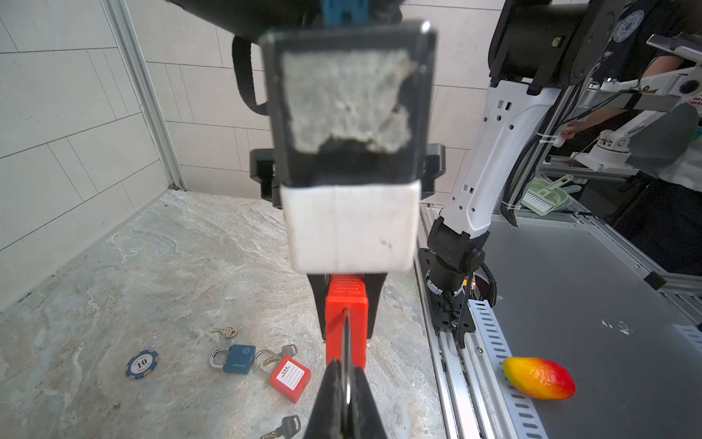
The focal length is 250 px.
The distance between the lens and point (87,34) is 52 centimeters.
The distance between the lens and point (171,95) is 66 centimeters.
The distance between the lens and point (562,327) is 45 centimeters.
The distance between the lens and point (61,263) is 51 centimeters.
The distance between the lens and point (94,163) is 56 centimeters.
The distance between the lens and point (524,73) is 27 centimeters.
